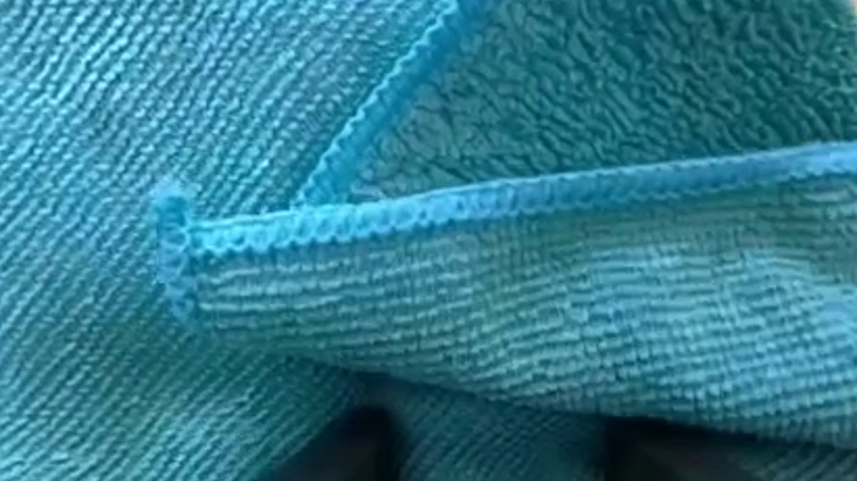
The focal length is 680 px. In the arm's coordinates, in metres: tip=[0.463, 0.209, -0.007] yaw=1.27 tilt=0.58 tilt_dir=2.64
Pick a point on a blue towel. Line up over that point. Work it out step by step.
Blue towel: pixel (491, 469)
Where the gripper would land: (506, 448)
Offset right in the image ≈ -0.004 m
Offset up in the image ≈ -0.003 m
Image right, in the arm's axes = (cos(yaw), sin(yaw)) = (cos(1.27), sin(1.27)) = (0.296, 0.955)
Image up, in the arm's axes = (-sin(yaw), cos(yaw)) = (-0.955, 0.296)
Move = offset right × image right + offset up × image up = -0.004 × (0.296, 0.955) + (-0.003) × (-0.955, 0.296) = (0.002, -0.005) m
Target = tip + move = (0.463, 0.209) + (0.002, -0.005) = (0.465, 0.204) m
Length of the move = √(0.002² + (-0.005)²) = 0.005 m
Lined up before the move (within 0.02 m)? 0.005 < 0.02, so yes
